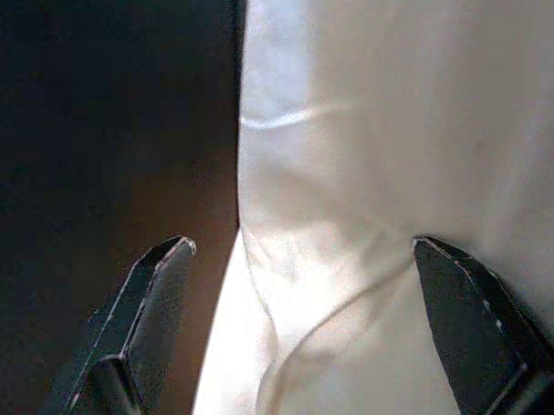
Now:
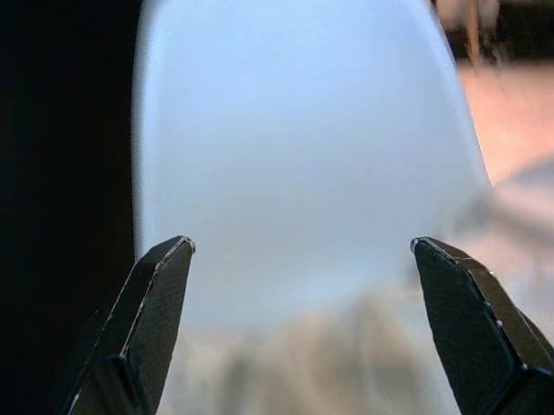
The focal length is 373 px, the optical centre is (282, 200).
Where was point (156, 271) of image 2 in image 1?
on the gripper
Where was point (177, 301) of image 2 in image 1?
on the gripper
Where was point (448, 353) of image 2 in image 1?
on the gripper
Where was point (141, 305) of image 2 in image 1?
on the gripper
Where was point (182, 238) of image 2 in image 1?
on the gripper
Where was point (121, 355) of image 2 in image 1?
on the gripper
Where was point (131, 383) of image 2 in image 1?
on the gripper
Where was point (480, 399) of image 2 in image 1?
on the gripper
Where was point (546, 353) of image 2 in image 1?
on the gripper
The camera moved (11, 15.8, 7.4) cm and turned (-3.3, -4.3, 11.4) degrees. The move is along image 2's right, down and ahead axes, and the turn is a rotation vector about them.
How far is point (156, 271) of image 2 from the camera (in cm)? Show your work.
In image 1: it moves with the camera, so can't triangulate
Depth ≈ 8.3 cm
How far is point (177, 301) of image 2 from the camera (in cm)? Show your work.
In image 1: it moves with the camera, so can't triangulate
Depth ≈ 10.0 cm
